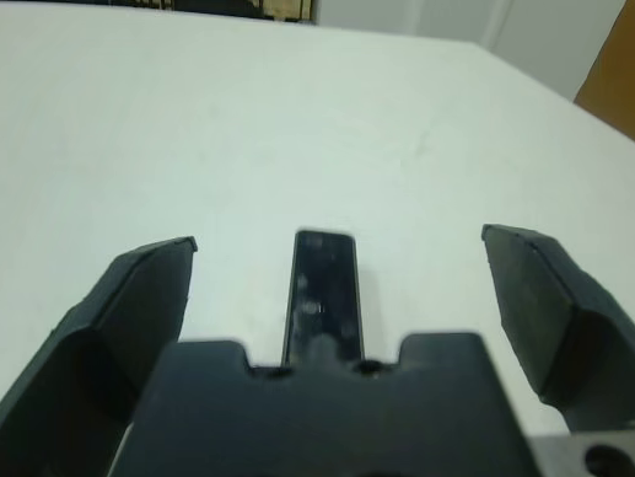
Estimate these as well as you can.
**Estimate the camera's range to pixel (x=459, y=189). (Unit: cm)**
Estimated at 24.0 centimetres.

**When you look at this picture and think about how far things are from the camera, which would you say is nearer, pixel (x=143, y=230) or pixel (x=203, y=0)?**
That would be pixel (x=143, y=230).

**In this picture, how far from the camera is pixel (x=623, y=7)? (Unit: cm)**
Around 135.2 centimetres.

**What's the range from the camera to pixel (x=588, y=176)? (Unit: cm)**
Roughly 28.3 centimetres from the viewpoint.

